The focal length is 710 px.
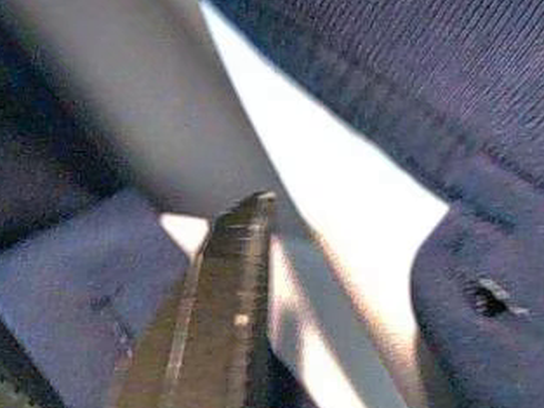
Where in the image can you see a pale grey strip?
(115, 77)

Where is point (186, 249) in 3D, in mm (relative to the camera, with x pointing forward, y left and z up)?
(105, 12, -6)

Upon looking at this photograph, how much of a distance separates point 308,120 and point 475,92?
0.023 metres

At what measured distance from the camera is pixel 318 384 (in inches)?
3.88

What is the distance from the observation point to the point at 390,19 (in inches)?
3.71

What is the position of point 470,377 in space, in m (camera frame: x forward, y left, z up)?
(0.076, -0.021, -0.018)

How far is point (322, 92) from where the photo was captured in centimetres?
8.8

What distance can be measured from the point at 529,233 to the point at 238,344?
41 mm

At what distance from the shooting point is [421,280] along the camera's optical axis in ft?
0.277

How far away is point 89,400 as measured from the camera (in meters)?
0.101

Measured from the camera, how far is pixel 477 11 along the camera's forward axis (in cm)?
8.2

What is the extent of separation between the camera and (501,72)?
86 mm

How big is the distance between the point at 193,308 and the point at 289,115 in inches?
1.10

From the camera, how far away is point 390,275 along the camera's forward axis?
0.096 meters

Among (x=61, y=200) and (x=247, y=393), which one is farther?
(x=61, y=200)

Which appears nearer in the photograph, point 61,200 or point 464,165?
point 464,165

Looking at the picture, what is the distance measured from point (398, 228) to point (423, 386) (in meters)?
0.020
